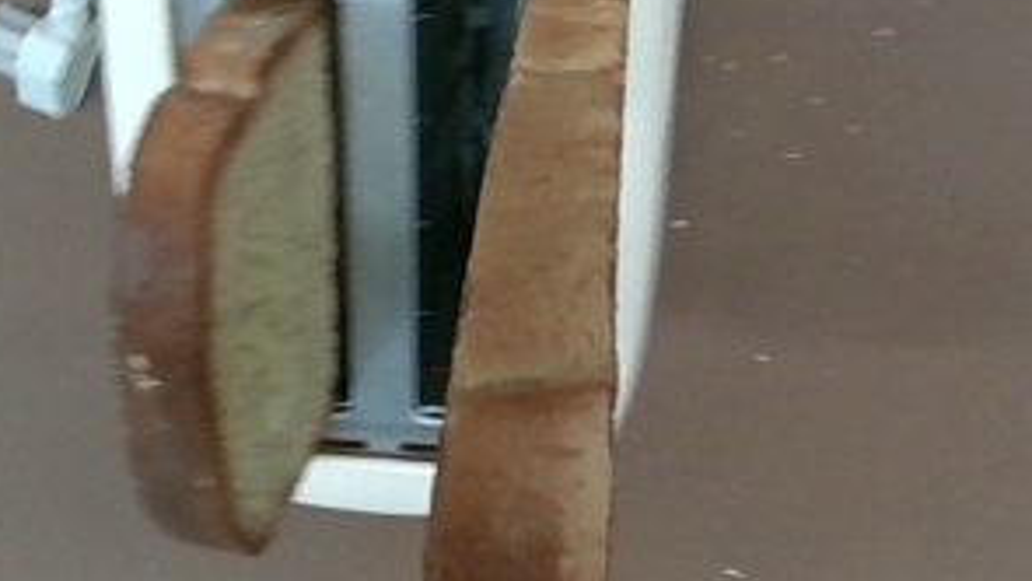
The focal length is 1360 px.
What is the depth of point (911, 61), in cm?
46.7
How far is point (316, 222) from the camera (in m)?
0.307
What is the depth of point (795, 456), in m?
0.531
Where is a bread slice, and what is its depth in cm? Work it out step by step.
Pixel: (229, 295)
Endpoints: (227, 1), (227, 544)
Size in the image = 544 - 1 = 543 px
Actual size: about 11.0 cm
Distance from the camera = focal length * actual size / size in the image = 1360 * 11.0 / 543 = 27.6 cm
